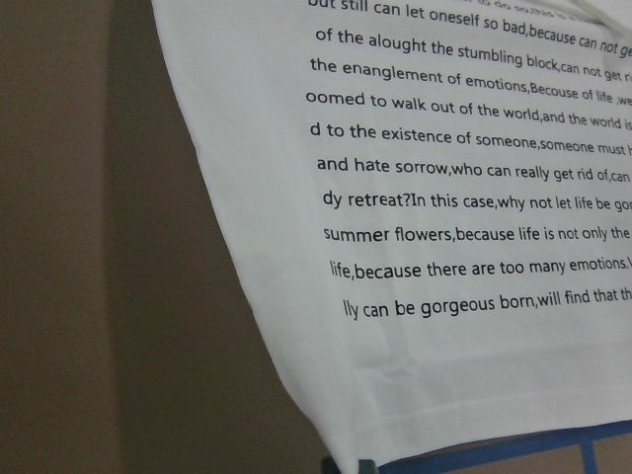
(1) Work out how far the spot at x=60, y=73 is from the camera's viewpoint.
Solution: 246 mm.
(2) Not the pixel distance, the real one: how far is the spot at x=289, y=322 from the spot at x=60, y=73?
Solution: 184 mm.
(3) Report the depth value at the spot at x=291, y=383.
Solution: 188 mm.
(4) Which is the closer of the two, the spot at x=106, y=406 or the spot at x=151, y=36?
Solution: The spot at x=106, y=406.
